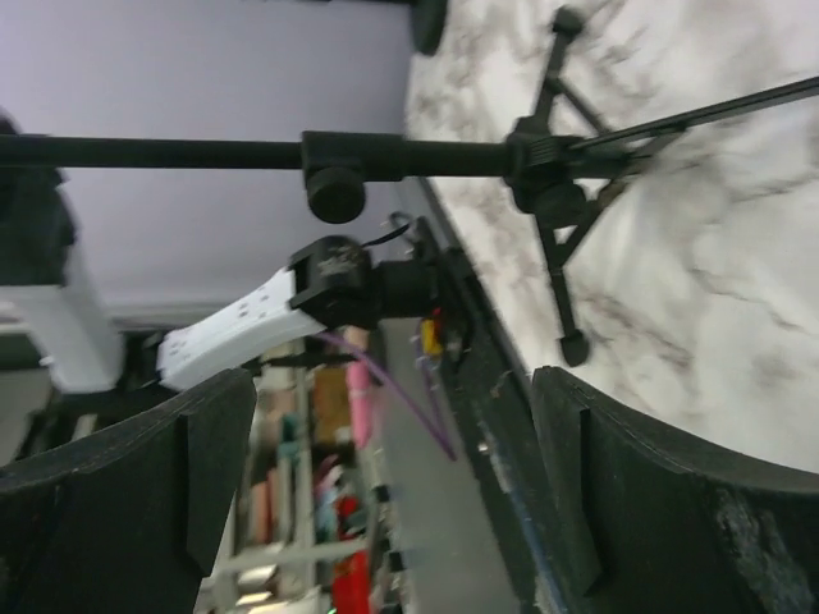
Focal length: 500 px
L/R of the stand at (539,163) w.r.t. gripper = right
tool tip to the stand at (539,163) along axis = 9.3 cm
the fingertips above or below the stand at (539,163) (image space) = below
